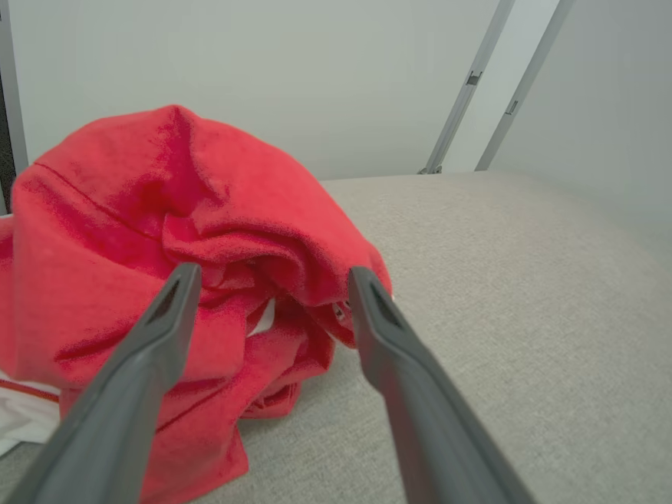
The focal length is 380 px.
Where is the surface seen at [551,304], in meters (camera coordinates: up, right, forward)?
(-0.044, 0.175, 0.334)

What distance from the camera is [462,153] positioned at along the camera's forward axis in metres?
1.242

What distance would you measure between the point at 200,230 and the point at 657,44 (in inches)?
39.21

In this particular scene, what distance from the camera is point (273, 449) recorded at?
174 millimetres

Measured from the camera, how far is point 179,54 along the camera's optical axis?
0.557 m

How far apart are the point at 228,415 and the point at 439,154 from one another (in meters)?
1.260

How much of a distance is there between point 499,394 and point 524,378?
2.8 cm

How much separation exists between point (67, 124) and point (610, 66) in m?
1.035

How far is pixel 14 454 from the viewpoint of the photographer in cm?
14.1

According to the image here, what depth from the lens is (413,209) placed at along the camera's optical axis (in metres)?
0.425

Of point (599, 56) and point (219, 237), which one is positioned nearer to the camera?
point (219, 237)

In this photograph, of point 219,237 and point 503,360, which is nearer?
point 219,237

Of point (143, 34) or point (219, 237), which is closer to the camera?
point (219, 237)

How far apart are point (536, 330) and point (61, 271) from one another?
12.12 inches

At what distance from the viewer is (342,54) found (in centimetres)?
78.0

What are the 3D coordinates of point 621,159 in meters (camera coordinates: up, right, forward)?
(0.185, 0.570, 0.828)

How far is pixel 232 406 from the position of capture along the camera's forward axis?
13.3cm

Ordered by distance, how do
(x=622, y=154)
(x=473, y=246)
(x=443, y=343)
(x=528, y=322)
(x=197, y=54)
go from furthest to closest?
(x=622, y=154) → (x=197, y=54) → (x=473, y=246) → (x=528, y=322) → (x=443, y=343)

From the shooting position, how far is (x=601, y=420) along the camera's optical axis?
24.6cm

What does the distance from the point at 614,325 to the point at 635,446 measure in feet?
0.395

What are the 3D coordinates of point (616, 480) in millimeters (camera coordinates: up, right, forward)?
(-123, 151, 216)

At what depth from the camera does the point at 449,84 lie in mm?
1102

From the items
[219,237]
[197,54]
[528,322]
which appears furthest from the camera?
[197,54]
